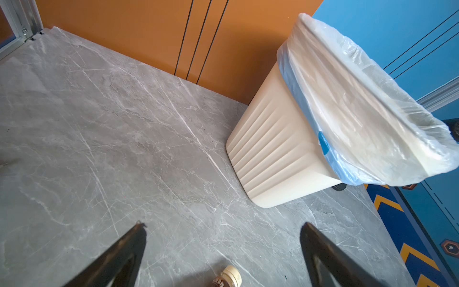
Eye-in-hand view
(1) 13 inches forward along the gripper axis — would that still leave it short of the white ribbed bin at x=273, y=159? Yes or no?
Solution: no
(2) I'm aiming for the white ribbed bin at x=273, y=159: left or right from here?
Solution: right
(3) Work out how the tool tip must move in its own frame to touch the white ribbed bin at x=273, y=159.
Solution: 3.7 inches right, 2.9 inches down, 7.3 inches forward
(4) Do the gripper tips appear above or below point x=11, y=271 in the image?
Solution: above
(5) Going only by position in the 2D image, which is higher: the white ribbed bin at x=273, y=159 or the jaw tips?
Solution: the white ribbed bin at x=273, y=159
